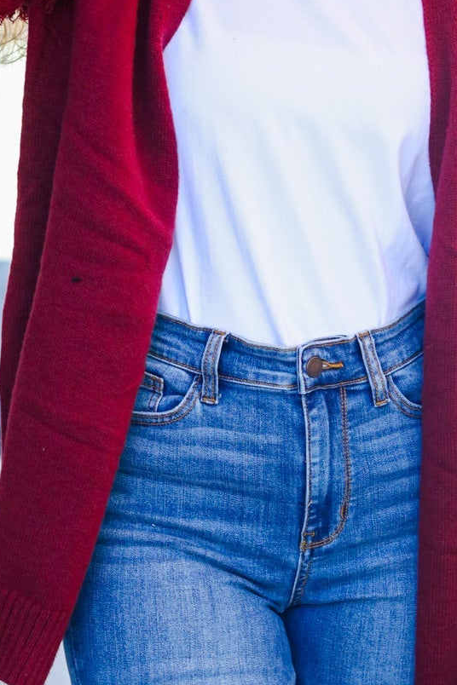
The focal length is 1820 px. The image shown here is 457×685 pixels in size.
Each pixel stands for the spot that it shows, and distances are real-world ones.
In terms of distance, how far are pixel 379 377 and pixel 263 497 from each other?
178mm

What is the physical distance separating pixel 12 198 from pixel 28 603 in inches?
127

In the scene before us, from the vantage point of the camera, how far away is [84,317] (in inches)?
73.6

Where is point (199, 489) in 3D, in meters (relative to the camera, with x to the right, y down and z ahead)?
(-0.03, 0.15, 1.90)

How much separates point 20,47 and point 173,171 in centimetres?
43

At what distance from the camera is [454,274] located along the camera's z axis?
6.37ft

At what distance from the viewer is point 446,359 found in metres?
1.95

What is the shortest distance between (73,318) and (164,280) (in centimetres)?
11

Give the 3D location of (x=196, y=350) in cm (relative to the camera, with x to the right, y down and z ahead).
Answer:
(-3, 1, 189)

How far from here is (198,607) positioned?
188cm

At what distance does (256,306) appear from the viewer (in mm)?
1904

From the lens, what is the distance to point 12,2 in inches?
77.1

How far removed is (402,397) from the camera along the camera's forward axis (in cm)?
196

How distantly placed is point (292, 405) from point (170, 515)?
0.17 metres

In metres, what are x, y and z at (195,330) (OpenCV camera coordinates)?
(-0.03, -0.01, 1.89)

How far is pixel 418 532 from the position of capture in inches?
78.4

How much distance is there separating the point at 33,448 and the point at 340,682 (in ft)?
1.40

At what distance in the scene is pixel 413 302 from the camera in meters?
2.01
